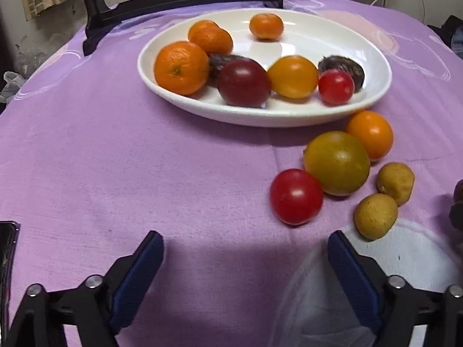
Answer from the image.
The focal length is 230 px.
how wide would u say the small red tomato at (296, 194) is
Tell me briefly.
Approximately 2.9 centimeters.

